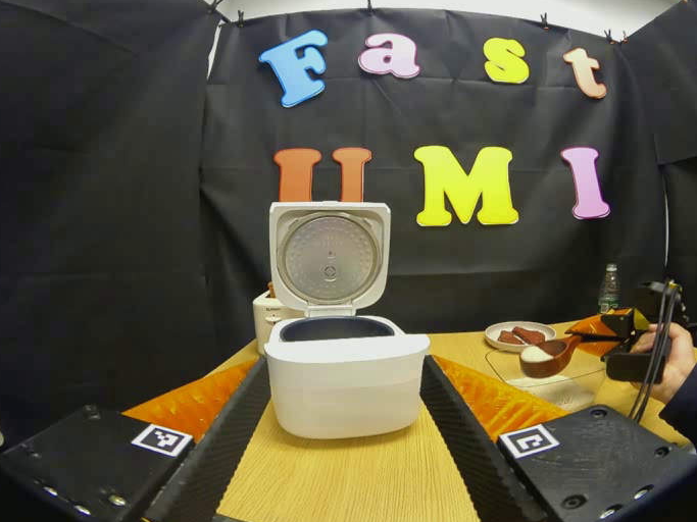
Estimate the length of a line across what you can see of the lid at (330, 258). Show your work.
Actual size ≈ 22.6 cm
Edges: (270, 258), (387, 258)
Size in pixels = 387 - 270 = 117 px
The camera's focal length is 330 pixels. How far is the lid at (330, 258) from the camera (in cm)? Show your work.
Depth = focal length * actual size / size in pixels = 330 * 22.6 / 117 = 63.7 cm
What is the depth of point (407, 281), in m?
1.032
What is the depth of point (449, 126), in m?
1.068
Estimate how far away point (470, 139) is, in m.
1.064
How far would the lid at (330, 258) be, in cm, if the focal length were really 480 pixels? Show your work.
Depth = focal length * actual size / size in pixels = 480 * 22.6 / 117 = 92.7 cm
